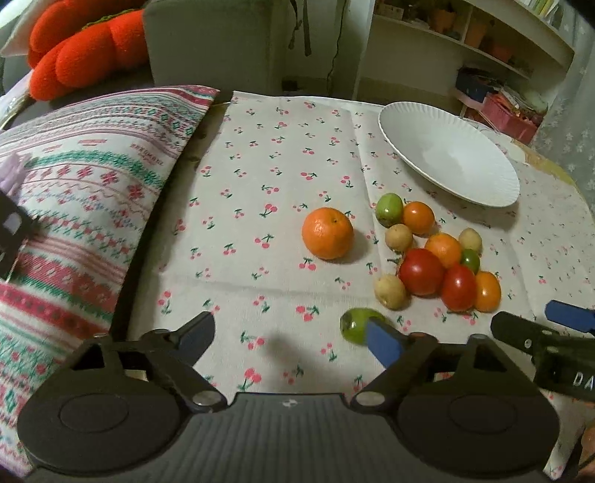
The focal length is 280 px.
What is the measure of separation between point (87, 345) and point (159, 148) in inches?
9.21

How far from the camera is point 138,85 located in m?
0.344

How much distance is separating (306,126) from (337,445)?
1.225 feet

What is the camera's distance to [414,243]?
250 millimetres

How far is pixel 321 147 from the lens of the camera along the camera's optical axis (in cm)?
32.2

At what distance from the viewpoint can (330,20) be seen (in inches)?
32.15

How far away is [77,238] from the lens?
159 millimetres

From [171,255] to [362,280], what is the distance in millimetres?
166

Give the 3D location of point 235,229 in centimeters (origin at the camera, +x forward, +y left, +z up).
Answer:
(24.7, 4.8, 2.3)

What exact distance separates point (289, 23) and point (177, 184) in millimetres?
641

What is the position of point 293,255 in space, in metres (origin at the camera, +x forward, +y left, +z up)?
(0.236, -0.004, -0.001)

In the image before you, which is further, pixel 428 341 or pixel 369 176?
pixel 369 176

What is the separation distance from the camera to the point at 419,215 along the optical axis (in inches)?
9.41

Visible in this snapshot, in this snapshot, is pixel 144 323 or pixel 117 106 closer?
pixel 144 323

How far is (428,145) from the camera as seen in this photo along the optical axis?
1.101 feet

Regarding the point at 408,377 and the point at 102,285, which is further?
the point at 102,285

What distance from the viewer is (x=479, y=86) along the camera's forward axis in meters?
0.872

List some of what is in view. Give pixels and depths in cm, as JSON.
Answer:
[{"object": "patterned cushion", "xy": [74, 208], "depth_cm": 16.8}]
